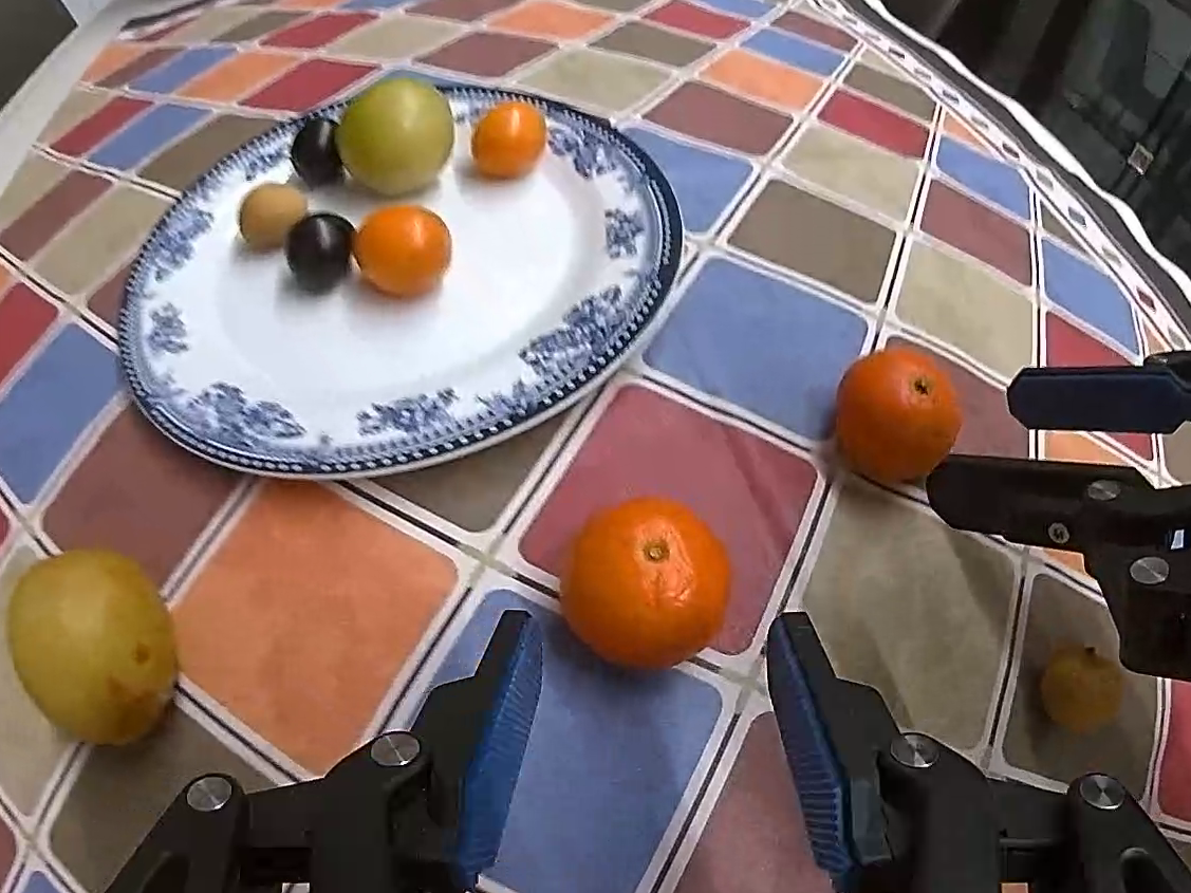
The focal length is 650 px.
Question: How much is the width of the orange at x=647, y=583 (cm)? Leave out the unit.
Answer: 3.7

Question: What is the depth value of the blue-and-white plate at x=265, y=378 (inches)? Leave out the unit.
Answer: 7.0

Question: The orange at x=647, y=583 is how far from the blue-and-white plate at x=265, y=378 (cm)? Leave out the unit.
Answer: 13.8

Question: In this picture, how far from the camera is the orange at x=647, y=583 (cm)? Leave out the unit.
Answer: 13.6

